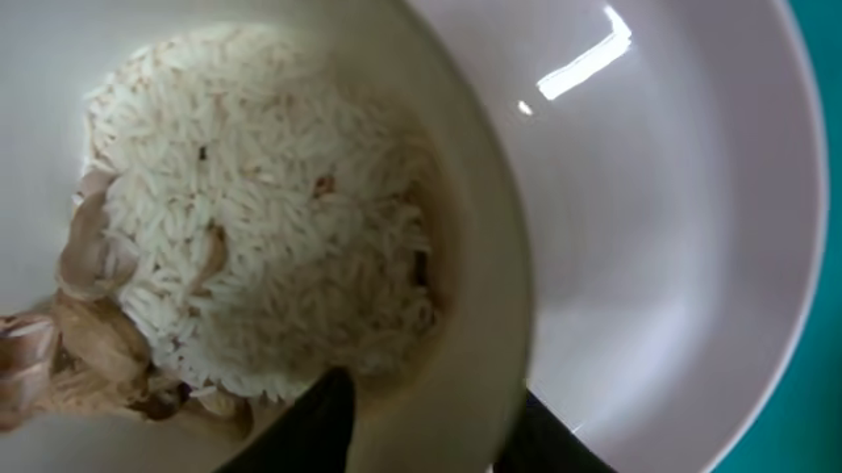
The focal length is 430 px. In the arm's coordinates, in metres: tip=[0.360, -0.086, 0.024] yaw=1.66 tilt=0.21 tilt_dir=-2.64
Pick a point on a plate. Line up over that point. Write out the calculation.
Plate: at (684, 263)
Going straight down, the gripper lands at: (418, 388)
Offset right in the image ≈ 0.064 m
Offset up in the image ≈ 0.024 m
Image right, in the arm's axes = (cos(yaw), sin(yaw)) = (cos(1.66), sin(1.66)) = (-0.089, 0.996)
Image up, in the arm's axes = (-sin(yaw), cos(yaw)) = (-0.996, -0.089)
Move = offset right × image right + offset up × image up = 0.064 × (-0.089, 0.996) + 0.024 × (-0.996, -0.089) = (-0.030, 0.062) m
Target = tip + move = (0.360, -0.086) + (-0.030, 0.062) = (0.330, -0.024) m
Distance to move = √((-0.030)² + 0.062²) = 0.069 m
Lined up before moving (within 0.02 m)? 0.069 ≥ 0.02, so no
